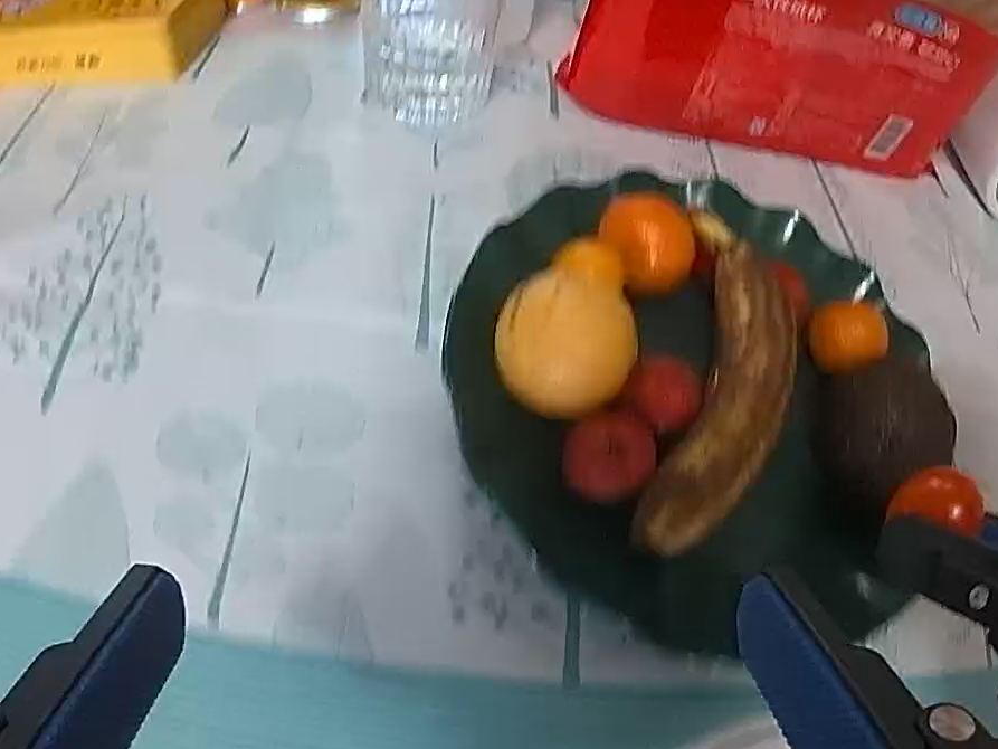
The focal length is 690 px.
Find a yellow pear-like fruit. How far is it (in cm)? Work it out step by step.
Pixel: (566, 333)
Edge pixels: (537, 411), (592, 278)
Size in pixels = √((592 - 537)² + (411 - 278)²) = 144 px
Physical size ≈ 5.3 cm
Depth = focal length · physical size / size in pixels = 690 · 5.3 / 144 = 25.4 cm
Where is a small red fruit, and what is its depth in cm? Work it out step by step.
Pixel: (609, 449)
Edge pixels: (563, 457), (656, 457)
Size in pixels = 656 - 563 = 93 px
Physical size ≈ 3.4 cm
Depth = focal length · physical size / size in pixels = 690 · 3.4 / 93 = 25.2 cm
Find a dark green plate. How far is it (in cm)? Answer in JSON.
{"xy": [789, 520], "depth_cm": 25.7}
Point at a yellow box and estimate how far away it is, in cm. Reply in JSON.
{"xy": [106, 20], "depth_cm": 35.9}
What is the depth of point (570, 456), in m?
0.245
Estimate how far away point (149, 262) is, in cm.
31.0
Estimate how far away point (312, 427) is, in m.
0.270
